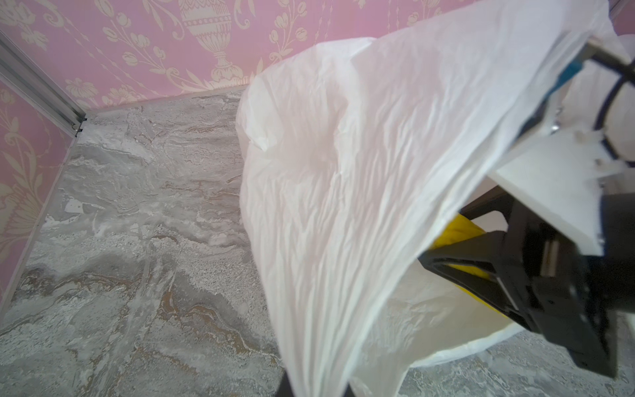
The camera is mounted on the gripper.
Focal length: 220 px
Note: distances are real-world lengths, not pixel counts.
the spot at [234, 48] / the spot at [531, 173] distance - 0.50 metres
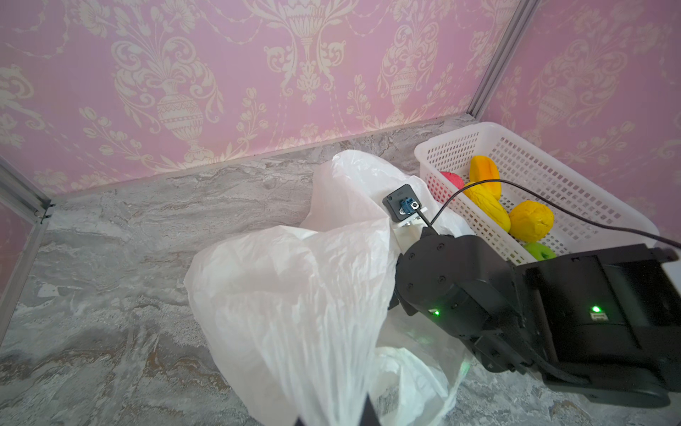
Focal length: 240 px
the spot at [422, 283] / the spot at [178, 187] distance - 0.55 metres
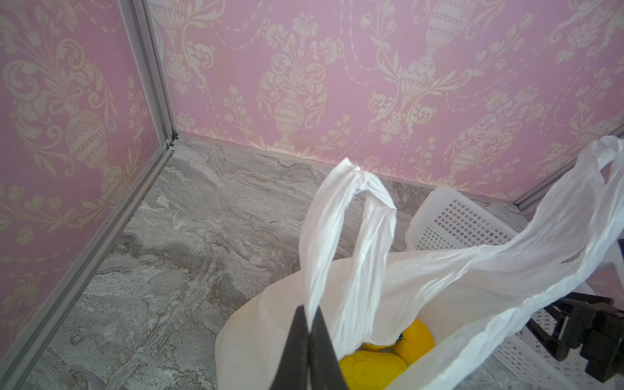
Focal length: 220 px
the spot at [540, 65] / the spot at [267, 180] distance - 0.68 metres
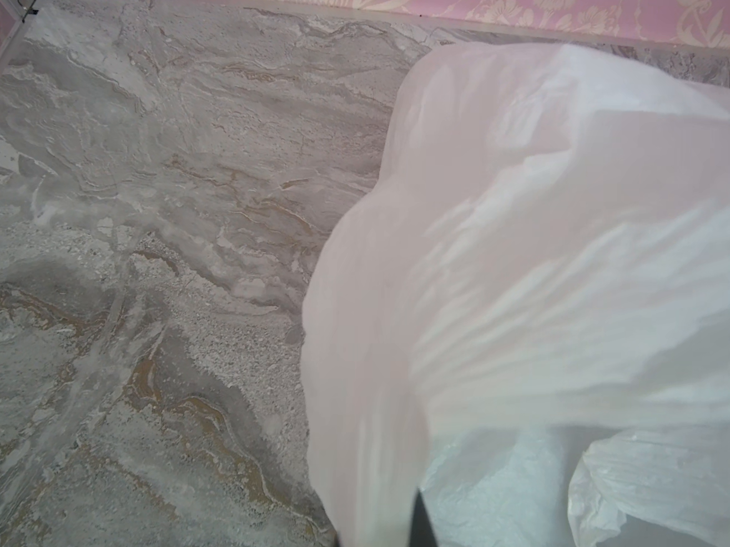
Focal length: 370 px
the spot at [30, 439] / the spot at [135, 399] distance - 0.06 metres
